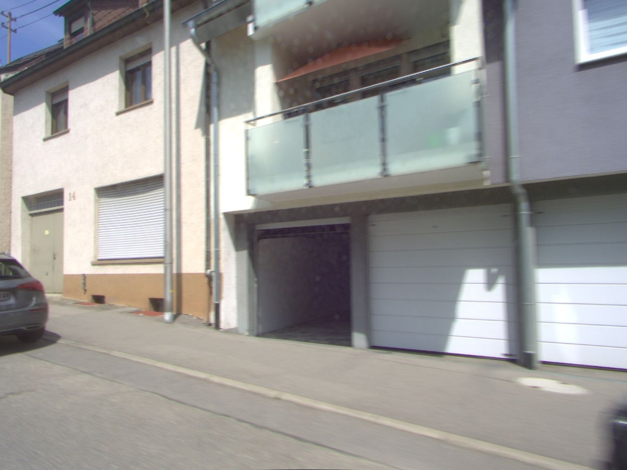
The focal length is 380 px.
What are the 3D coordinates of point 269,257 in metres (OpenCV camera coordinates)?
(-1.00, 0.50, 8.69)

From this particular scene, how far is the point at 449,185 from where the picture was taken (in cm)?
571

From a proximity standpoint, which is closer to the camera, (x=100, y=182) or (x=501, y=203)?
(x=501, y=203)

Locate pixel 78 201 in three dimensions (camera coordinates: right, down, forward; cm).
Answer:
(-641, -86, 1035)

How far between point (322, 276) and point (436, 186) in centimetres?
562

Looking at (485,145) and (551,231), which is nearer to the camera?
(485,145)

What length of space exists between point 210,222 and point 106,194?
401 centimetres

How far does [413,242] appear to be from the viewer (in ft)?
21.2

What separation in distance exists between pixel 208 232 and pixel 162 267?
1.70m

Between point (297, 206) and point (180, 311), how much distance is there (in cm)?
343

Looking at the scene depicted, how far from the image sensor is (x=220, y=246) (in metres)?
7.67

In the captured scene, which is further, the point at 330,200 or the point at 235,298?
the point at 235,298

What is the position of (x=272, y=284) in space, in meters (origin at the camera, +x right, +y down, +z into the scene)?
(-0.94, 1.09, 8.69)

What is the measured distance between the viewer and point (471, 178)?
5438 mm

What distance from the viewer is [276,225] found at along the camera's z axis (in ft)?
25.6

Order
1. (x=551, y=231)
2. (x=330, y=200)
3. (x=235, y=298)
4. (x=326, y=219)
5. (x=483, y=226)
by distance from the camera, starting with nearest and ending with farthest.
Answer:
(x=551, y=231) < (x=483, y=226) < (x=330, y=200) < (x=326, y=219) < (x=235, y=298)

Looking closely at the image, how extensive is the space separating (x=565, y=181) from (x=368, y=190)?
2648mm

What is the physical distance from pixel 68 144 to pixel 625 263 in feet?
41.5

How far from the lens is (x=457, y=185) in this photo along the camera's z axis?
566 cm

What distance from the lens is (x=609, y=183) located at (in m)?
5.01

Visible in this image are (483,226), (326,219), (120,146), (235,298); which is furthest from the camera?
(120,146)

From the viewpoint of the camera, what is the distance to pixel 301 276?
988 centimetres

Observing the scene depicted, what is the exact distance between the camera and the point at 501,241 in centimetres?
584
